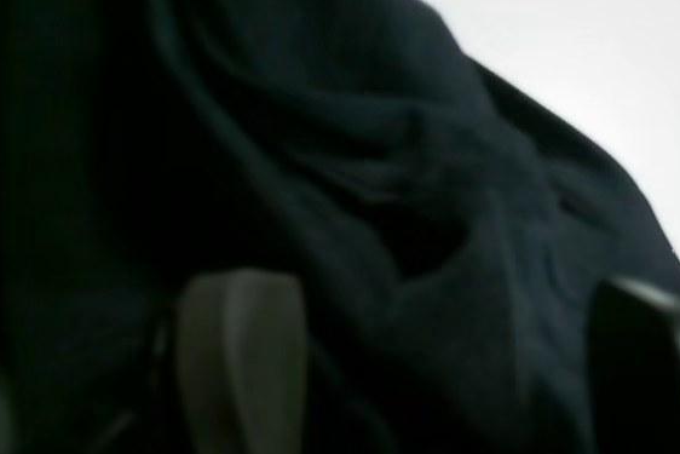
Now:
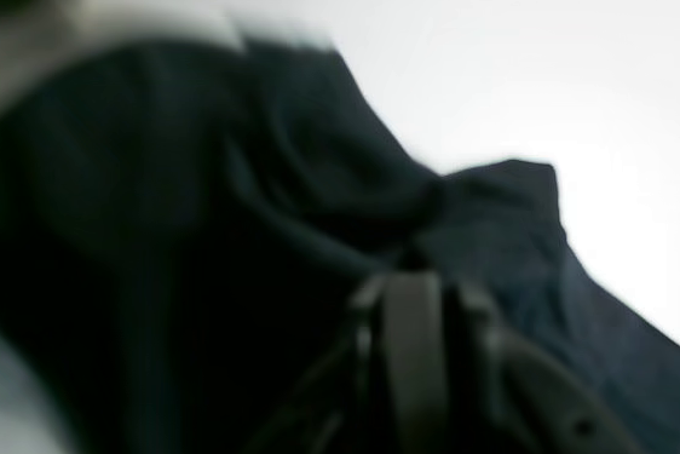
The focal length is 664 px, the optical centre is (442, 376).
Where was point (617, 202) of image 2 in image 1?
[617, 74]
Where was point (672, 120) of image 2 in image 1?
out of view
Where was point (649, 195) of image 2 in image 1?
[653, 68]
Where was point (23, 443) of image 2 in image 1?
out of view
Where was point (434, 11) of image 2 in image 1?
out of view
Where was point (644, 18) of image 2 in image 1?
out of view
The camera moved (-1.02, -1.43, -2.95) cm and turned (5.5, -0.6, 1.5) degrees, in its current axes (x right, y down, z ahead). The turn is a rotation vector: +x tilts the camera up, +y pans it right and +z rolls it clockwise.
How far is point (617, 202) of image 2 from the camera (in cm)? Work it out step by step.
In image 1: (617, 74)
Lens distortion: small
Corrected for the turn = (617, 74) rotated by (-5.5, 0.6, -1.5) degrees = (611, 143)
Parallax in y = 143 - 202 = -59 px
Pixels from centre = 143 - 376 = -233 px
Depth = (focal length * move down - pixels from centre * move ahead) / parallax = (664 * (-1.43) - (-233) * (-2.95)) / (-59) = (-949.52 - 687.35) / (-59) = -1636.87 / (-59) = 27.7 cm
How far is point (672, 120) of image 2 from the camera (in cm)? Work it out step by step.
In image 1: out of view, so can't triangulate
Depth by eye ≈ 29.8 cm
